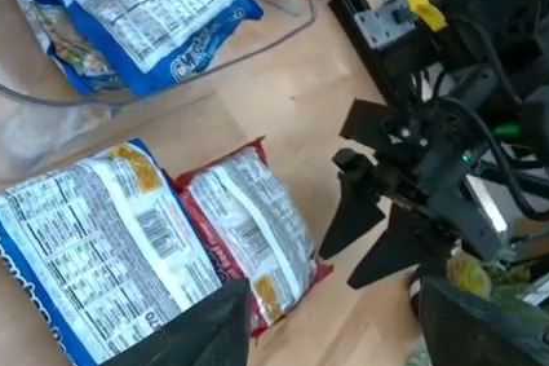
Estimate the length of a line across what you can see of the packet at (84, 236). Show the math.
Real span ≈ 9.9 cm
Edges: (18, 281), (168, 181)
Apparent span = √((168 - 18)² + (281 - 181)²) = 180 px
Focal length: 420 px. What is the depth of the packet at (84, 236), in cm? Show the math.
Distance = focal length × real span / apparent span = 420 × 9.9 / 180 = 23.1 cm
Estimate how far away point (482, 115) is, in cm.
31.1
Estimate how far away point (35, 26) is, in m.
0.248
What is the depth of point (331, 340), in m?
0.368
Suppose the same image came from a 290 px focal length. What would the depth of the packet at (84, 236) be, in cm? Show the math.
Distance = focal length × real span / apparent span = 290 × 9.9 / 180 = 15.9 cm
